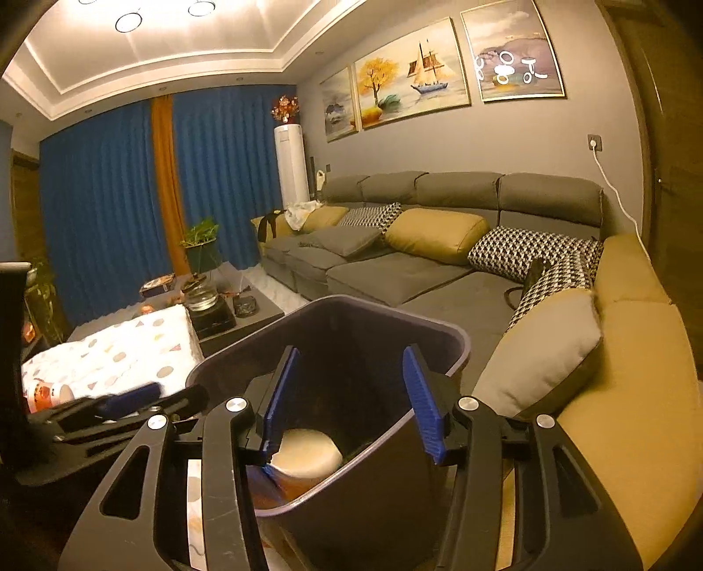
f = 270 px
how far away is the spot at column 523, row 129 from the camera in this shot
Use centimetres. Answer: I'd say 119.9 centimetres.
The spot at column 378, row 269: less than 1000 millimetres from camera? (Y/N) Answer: N
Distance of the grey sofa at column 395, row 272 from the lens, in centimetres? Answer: It's 137.9 centimetres away.
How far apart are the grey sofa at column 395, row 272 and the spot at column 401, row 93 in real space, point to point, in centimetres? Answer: Around 161.1 centimetres, point to point.
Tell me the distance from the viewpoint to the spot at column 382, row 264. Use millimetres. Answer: About 1538 millimetres from the camera.
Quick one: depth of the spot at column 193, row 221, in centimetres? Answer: Estimated at 276.4 centimetres.
